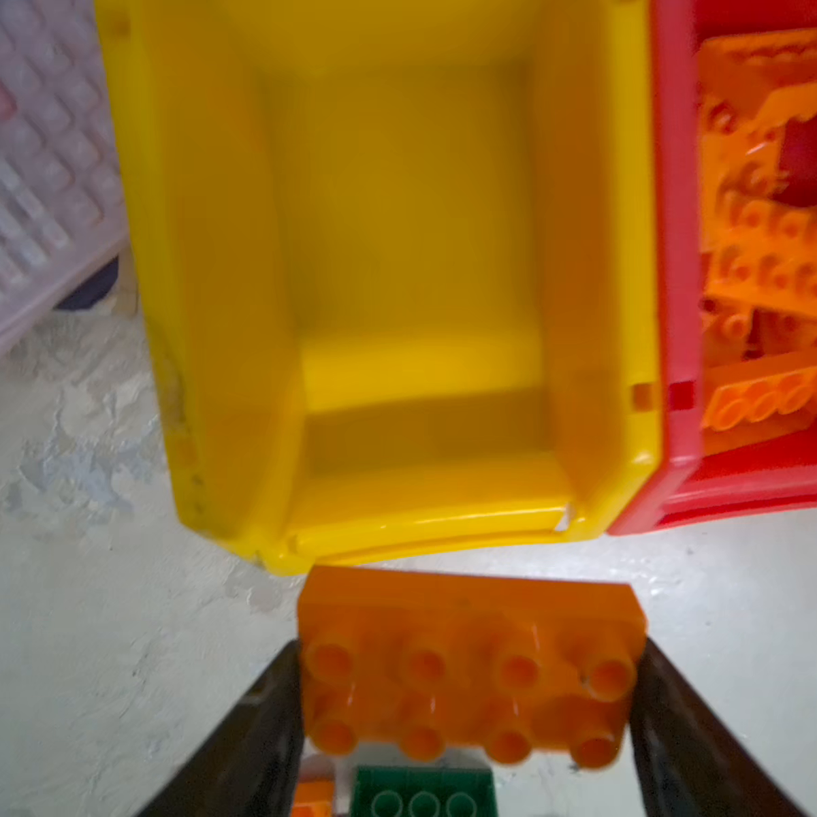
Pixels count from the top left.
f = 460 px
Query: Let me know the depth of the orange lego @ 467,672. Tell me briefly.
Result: In this image, the depth of the orange lego @ 467,672 is roughly 8.6 cm.
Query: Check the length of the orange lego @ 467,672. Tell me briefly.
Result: End to end, the orange lego @ 467,672 spans about 6.1 cm.
